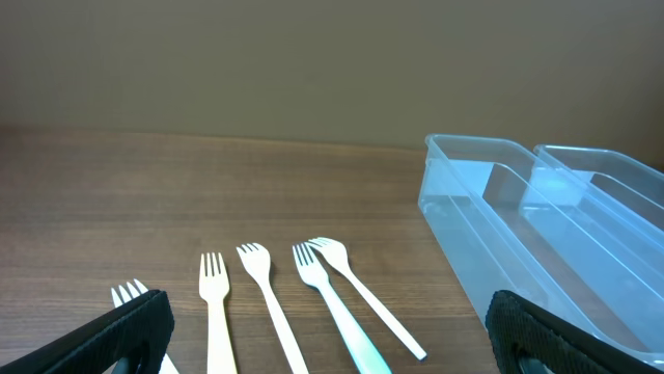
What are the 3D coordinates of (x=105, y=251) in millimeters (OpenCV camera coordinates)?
(-229, 64, 335)

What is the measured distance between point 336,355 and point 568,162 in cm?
40.9

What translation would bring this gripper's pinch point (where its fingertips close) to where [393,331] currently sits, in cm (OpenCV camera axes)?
(5.3, 9.0, 19.4)

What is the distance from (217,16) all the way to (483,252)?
494mm

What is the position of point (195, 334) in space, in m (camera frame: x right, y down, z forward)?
(-0.111, 0.117, 0.269)

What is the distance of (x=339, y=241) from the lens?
0.388 metres

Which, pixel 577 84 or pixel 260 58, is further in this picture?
pixel 577 84

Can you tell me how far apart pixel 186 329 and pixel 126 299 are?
6.6 centimetres

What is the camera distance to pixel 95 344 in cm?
6.6

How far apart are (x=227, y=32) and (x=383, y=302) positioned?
459mm

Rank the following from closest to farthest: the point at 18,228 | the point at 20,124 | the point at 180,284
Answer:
the point at 180,284, the point at 18,228, the point at 20,124

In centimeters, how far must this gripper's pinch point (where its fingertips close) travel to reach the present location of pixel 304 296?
23.1

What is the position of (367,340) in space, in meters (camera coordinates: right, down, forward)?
(0.028, 0.124, 0.275)

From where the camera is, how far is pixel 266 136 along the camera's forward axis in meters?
0.620

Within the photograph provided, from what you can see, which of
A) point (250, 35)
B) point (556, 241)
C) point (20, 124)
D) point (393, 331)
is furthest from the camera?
point (20, 124)

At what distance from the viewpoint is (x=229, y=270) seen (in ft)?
1.089

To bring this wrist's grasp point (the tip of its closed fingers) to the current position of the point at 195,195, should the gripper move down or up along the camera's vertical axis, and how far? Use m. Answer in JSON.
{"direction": "up", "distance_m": 0.024}

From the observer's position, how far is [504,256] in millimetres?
273

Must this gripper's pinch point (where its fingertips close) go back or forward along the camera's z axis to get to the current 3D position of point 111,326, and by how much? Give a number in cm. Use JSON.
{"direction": "back", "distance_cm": 2.4}

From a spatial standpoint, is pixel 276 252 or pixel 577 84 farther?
pixel 577 84

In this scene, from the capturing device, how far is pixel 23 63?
0.524 m

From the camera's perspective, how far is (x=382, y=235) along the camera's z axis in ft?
1.341

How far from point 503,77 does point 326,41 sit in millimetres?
321

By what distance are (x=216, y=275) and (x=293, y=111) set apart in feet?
1.168

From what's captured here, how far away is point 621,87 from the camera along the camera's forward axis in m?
0.622

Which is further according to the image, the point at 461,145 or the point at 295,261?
the point at 461,145

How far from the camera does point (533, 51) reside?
574mm
